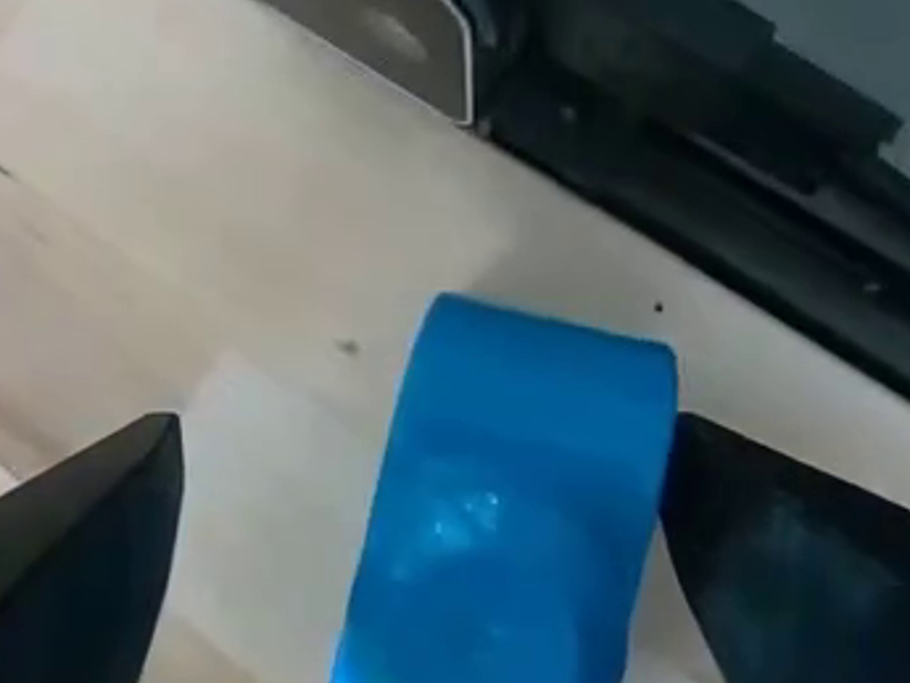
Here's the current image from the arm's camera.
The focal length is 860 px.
Compared with the fingertips, the large blue block at x=505, y=536 sits off to the side by 0.6 centimetres right.
Relative to the camera, the large blue block at x=505, y=536 sits at a depth of 9.0 centimetres.
